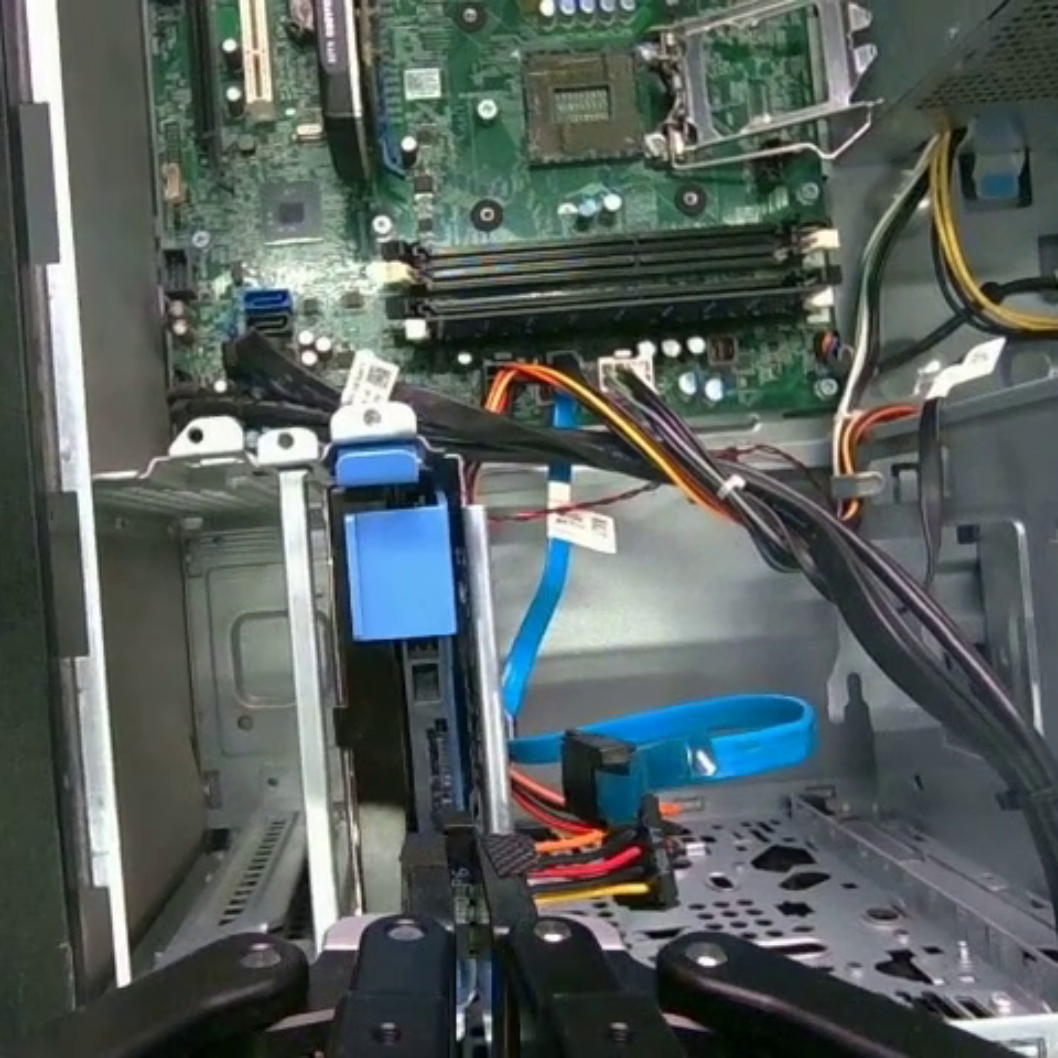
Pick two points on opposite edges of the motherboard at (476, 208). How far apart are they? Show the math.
Actual size ≈ 24.5 cm
Opposite edges: (162, 208), (825, 208)
Size in the image = 825 - 162 = 663 px
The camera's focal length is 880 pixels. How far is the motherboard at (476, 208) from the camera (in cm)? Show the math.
Depth = focal length · actual size / size in the image = 880 · 24.5 / 663 = 32.5 cm
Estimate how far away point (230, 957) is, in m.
0.10
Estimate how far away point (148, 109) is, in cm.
32.4
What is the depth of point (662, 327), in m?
0.32
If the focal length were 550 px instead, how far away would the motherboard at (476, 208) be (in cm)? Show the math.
Depth = focal length · actual size / size in the image = 550 · 24.5 / 663 = 20.3 cm
